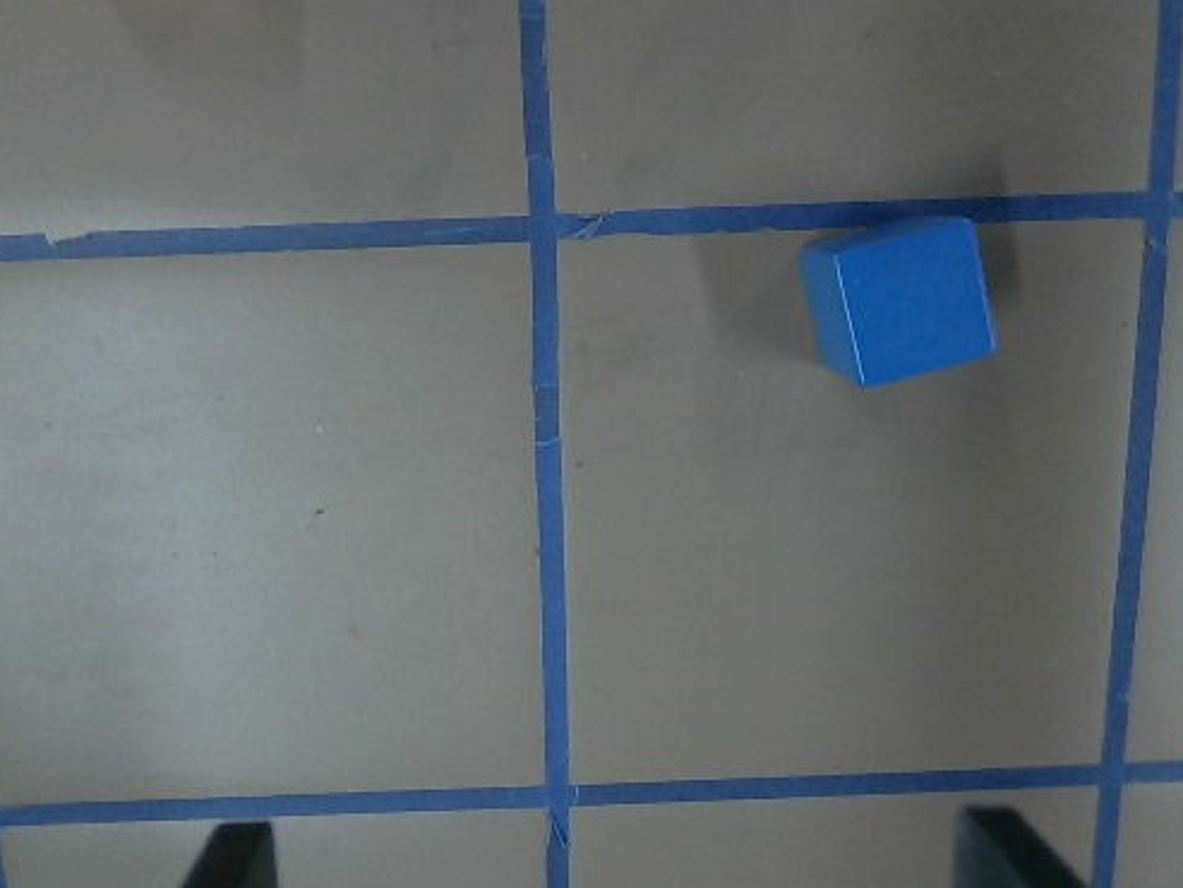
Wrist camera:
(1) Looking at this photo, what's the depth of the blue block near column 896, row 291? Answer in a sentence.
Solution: From the viewpoint of this photo, the blue block near column 896, row 291 is 38.5 cm away.
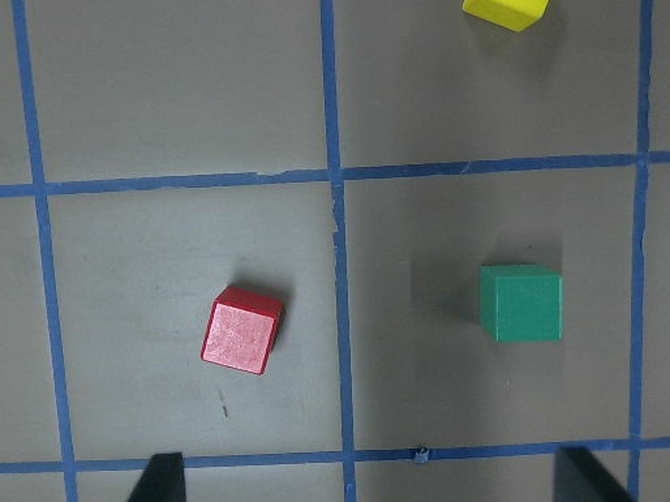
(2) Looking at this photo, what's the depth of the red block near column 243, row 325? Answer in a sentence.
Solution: From the viewpoint of this photo, the red block near column 243, row 325 is 45.1 cm away.
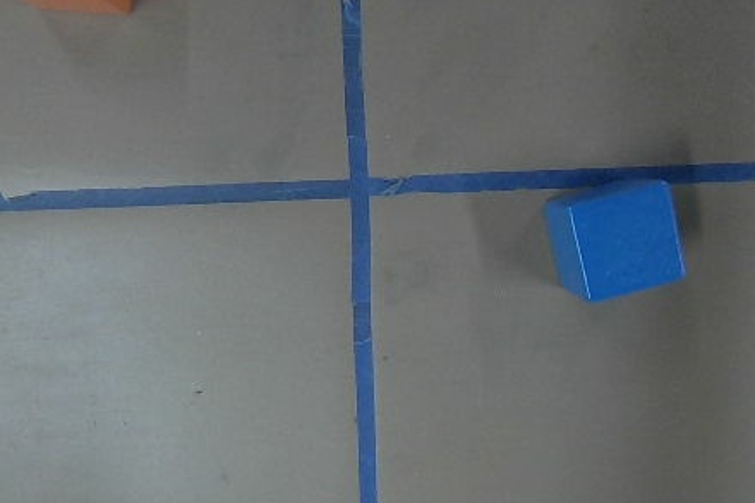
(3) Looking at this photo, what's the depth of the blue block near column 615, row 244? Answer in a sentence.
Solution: From the viewpoint of this photo, the blue block near column 615, row 244 is 38.4 cm away.
